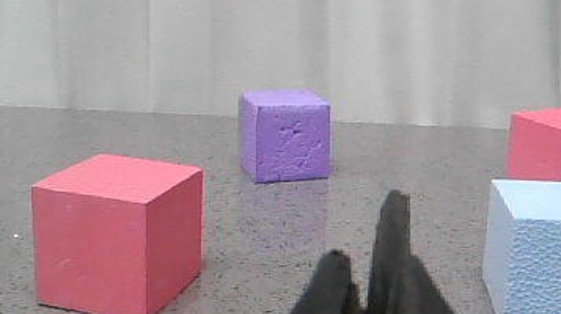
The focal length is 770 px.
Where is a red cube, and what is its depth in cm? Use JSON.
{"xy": [118, 236], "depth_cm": 36.1}
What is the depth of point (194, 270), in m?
0.415
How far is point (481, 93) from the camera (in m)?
0.799
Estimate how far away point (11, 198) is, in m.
0.530
